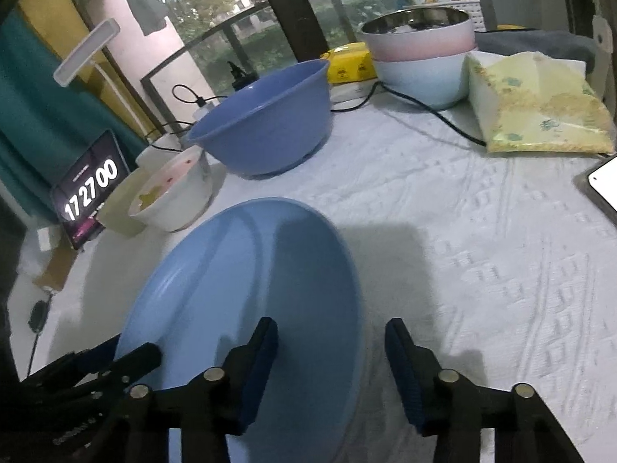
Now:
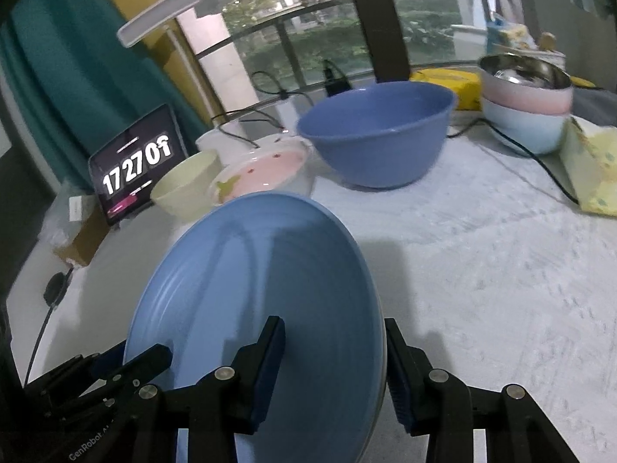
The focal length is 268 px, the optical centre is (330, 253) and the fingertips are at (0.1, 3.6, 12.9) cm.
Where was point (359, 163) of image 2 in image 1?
[241, 152]
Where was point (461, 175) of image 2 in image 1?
[353, 144]
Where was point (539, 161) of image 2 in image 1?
[433, 111]
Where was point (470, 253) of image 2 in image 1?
[341, 222]
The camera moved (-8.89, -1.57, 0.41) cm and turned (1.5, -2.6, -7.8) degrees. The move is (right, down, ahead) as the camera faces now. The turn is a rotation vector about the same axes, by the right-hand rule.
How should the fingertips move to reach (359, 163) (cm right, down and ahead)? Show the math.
Match in image 1: (241, 152)
Lens distortion: too large to triangulate
Depth by eye ≈ 22.3 cm
Right of the camera ≈ 2.5 cm
Down from the camera ≈ -7.8 cm
Offset = (right, down, depth) − fingertips = (2.5, -7.8, 22.3) − (0.1, 3.6, 12.9) = (2.4, -11.4, 9.4) cm
Between the fingers? no
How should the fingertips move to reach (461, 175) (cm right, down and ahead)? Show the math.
Match in image 1: (353, 144)
Lens distortion: too large to triangulate
Depth by eye ≈ 25.0 cm
Right of the camera ≈ 13.8 cm
Down from the camera ≈ -8.2 cm
Offset = (right, down, depth) − fingertips = (13.8, -8.2, 25.0) − (0.1, 3.6, 12.9) = (13.7, -11.8, 12.1) cm
Between the fingers? no
